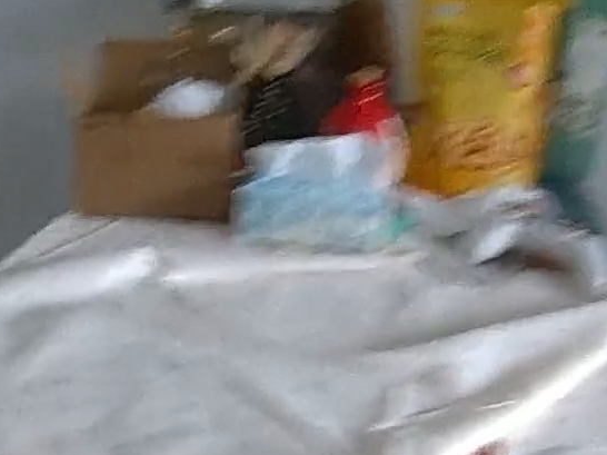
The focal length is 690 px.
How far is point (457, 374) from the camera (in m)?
0.46
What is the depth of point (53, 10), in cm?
111.1
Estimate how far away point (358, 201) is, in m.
0.63
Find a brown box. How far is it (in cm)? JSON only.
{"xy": [138, 164], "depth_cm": 68.2}
